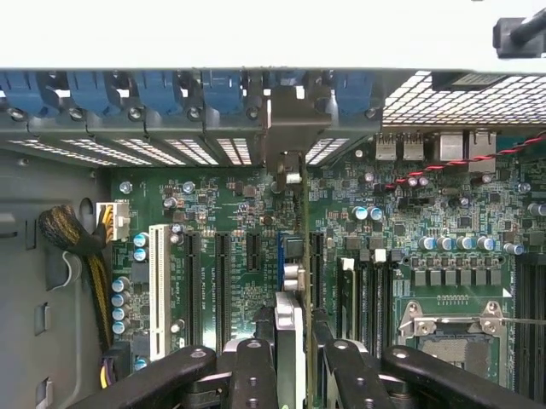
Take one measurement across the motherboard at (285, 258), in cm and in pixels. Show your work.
Real size: about 27.6 cm
Endpoints: (111, 249), (514, 270)
Size in pixels = sqrt((514 - 111)^2 + (270 - 249)^2) = 404 px
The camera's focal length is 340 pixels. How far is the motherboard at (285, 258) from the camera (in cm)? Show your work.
Depth = focal length * real size / size in pixels = 340 * 27.6 / 404 = 23.2 cm
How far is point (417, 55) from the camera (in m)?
0.076
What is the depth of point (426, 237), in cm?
22.3
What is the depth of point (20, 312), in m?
0.152
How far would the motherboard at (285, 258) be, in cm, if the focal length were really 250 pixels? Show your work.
Depth = focal length * real size / size in pixels = 250 * 27.6 / 404 = 17.1 cm
